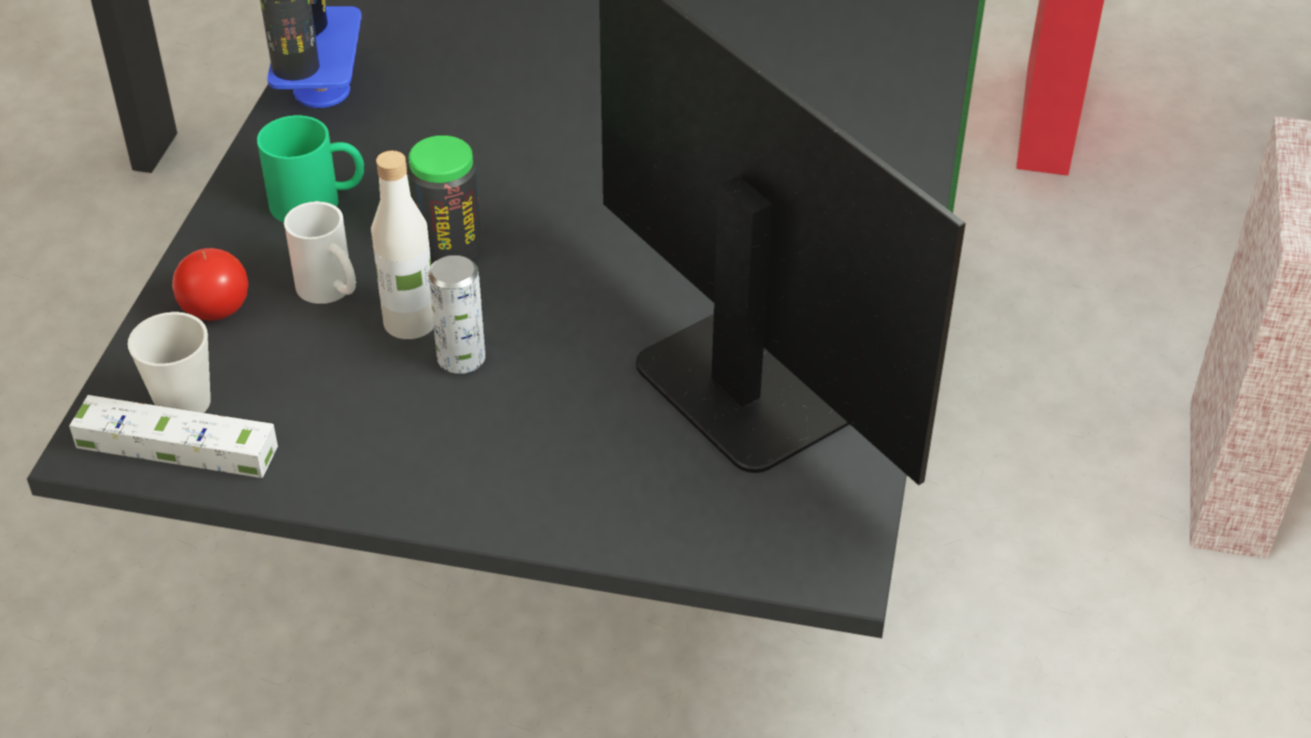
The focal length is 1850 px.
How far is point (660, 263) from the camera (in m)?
2.18
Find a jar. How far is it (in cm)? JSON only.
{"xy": [447, 196], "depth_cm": 208.7}
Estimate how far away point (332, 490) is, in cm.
191.8
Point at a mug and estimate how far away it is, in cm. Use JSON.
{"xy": [301, 164], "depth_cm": 216.2}
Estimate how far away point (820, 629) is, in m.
2.76
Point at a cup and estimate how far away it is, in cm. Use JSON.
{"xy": [173, 361], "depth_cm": 200.3}
